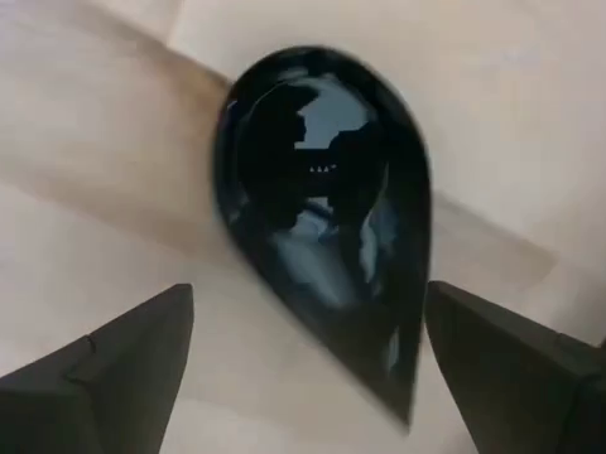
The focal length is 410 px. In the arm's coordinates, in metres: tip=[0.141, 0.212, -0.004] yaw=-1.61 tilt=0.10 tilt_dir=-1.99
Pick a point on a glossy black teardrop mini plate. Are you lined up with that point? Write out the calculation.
Glossy black teardrop mini plate: pixel (330, 216)
Going straight down, the gripper lands at: (309, 285)
Error right in the picture: about 0.005 m
Error up in the picture: about 0.020 m
Picture right, in the arm's axes = (cos(yaw), sin(yaw)) = (cos(-1.61), sin(-1.61)) = (-0.039, -0.999)
Picture up, in the arm's axes = (-sin(yaw), cos(yaw)) = (0.999, -0.039)
Move = error right * picture right + error up * picture up = 0.005 * (-0.039, -0.999) + 0.020 * (0.999, -0.039) = (0.020, -0.006) m
Target = tip + move = (0.141, 0.212) + (0.020, -0.006) = (0.161, 0.206) m
Distance to move = sqrt(0.020^2 + (-0.006)^2) = 0.021 m
Lined up (within 0.02 m)? 0.021 >= 0.02, so no
